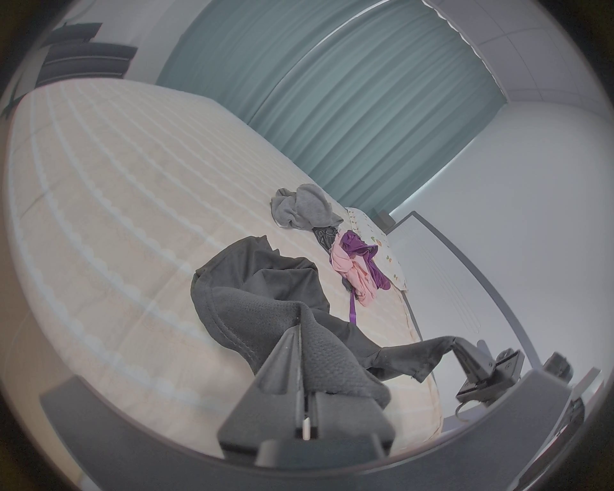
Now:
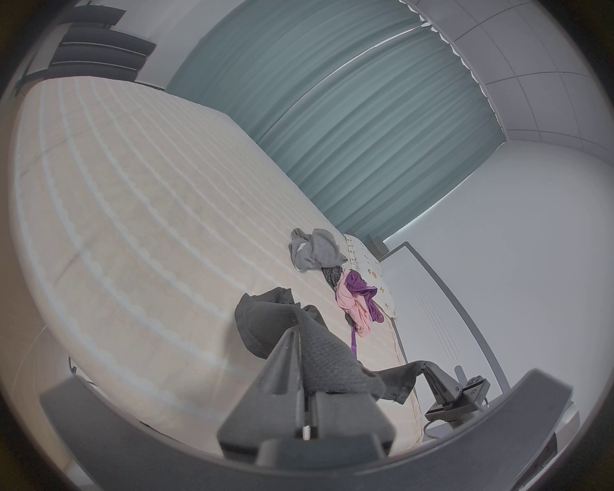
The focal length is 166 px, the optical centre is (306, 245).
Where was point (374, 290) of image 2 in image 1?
[375, 248]
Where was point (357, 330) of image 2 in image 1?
[357, 297]
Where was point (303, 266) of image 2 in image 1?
[284, 219]
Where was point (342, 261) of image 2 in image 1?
[336, 221]
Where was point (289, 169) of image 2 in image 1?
[282, 146]
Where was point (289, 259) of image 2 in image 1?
[269, 213]
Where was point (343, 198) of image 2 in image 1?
[342, 171]
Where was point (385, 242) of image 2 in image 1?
[391, 214]
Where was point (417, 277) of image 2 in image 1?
[427, 245]
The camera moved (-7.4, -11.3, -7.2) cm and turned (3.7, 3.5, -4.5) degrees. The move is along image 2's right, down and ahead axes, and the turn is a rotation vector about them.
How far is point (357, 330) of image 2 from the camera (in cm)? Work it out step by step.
Same point in image 1: (357, 297)
Lens distortion: too large to triangulate
Depth by eye ≈ 58.1 cm
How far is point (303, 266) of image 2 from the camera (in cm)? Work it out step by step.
Same point in image 1: (284, 219)
Lens distortion: small
With the camera's turn undone = (284, 219) rotated by (-3.7, -3.5, 4.5) degrees = (276, 228)
Disparity in y = 228 − 266 = -38 px
Pixels from centre = 228 − 245 = -17 px
Depth = (focal length × move down − pixels from centre × move ahead) / disparity = (166 × (-11.3) − (-17) × (-7.2)) / (-38) = (-1875.8 − 122.4) / (-38) = -1998.2 / (-38) = 52.6 cm
